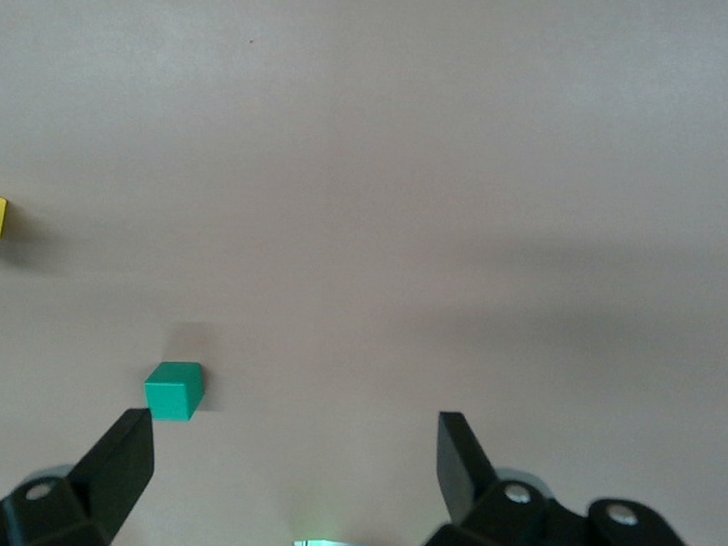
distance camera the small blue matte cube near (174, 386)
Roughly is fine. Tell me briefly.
21 inches, roughly.
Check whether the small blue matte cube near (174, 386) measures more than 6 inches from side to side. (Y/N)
N
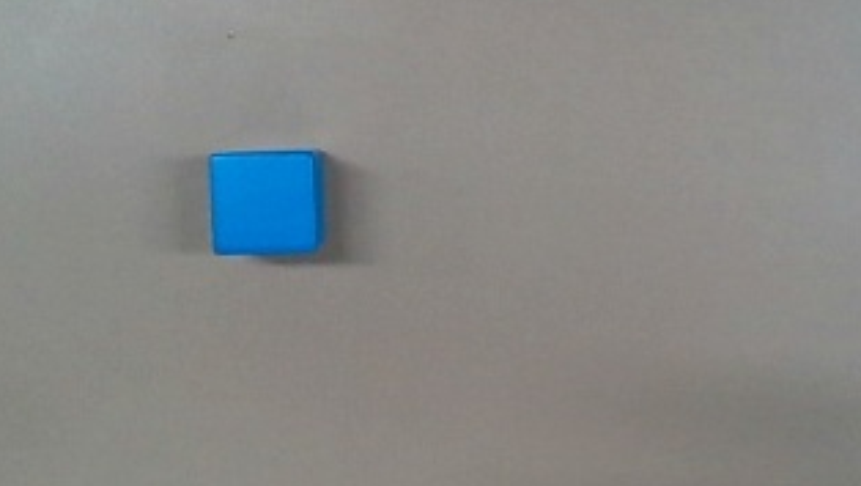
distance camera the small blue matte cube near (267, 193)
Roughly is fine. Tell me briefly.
20 inches, roughly.
